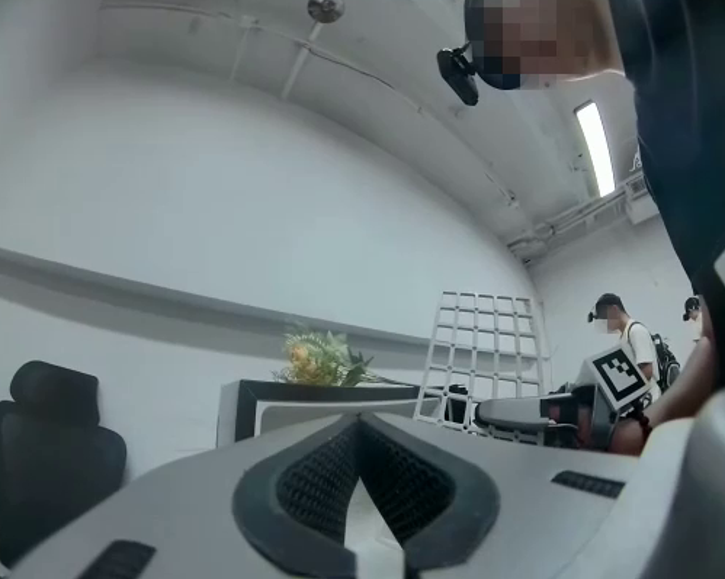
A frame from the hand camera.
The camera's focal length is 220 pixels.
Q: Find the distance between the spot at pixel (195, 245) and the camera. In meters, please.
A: 0.688
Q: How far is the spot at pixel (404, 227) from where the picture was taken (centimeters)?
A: 144.2
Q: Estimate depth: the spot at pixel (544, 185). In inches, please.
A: 80.6
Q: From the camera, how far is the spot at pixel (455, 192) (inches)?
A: 84.9
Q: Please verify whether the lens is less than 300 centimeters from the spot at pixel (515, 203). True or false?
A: True.
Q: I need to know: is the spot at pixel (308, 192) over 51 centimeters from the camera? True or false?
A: True.
